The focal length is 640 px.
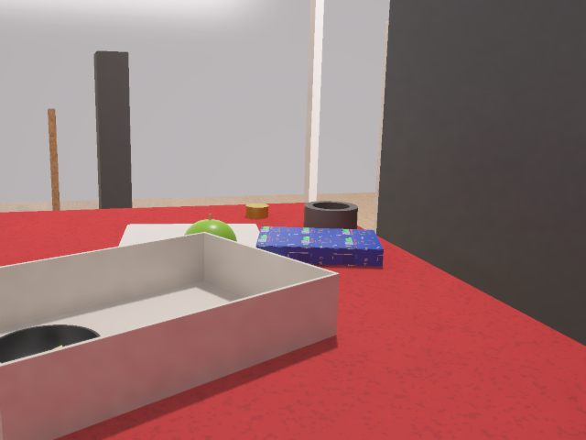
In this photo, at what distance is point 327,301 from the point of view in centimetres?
72.6

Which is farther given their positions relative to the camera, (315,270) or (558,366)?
(315,270)

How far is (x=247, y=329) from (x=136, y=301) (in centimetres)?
24.5

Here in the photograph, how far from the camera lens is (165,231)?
48.10 inches

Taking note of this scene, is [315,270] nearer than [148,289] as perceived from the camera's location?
Yes

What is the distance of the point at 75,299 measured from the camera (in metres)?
0.79

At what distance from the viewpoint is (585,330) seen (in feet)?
3.22

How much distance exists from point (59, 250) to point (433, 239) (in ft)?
2.54

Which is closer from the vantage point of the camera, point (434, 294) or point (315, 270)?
point (315, 270)

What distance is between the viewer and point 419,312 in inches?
32.76

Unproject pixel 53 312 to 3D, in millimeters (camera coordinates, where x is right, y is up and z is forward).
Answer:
(-290, -111, 770)

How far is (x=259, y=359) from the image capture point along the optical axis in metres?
0.67

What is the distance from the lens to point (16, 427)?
492 mm

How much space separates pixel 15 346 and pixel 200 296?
270 millimetres

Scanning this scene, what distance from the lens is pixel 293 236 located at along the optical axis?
1.10 meters

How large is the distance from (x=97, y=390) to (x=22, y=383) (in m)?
0.07

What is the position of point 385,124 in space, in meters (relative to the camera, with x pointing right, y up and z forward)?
(0.231, 0.240, 1.597)

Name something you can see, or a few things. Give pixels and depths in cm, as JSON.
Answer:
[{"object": "cap", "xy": [256, 211], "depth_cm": 136.6}, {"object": "book", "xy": [323, 245], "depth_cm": 104.0}]
